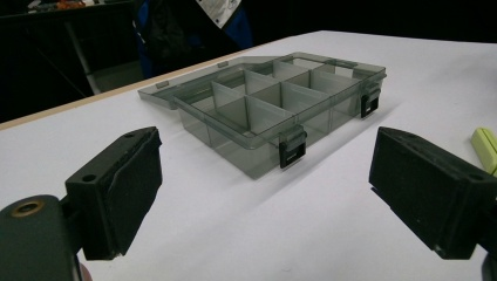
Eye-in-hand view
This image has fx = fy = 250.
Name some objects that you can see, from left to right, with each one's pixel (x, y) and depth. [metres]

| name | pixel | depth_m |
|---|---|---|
| gray plastic compartment box | [260, 115] | 0.239 |
| yellow-green object | [483, 141] | 0.200 |

